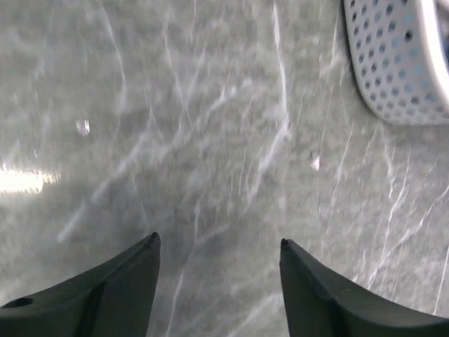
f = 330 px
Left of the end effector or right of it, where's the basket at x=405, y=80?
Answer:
Right.
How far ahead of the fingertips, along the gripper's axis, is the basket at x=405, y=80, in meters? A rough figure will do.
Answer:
0.15 m.
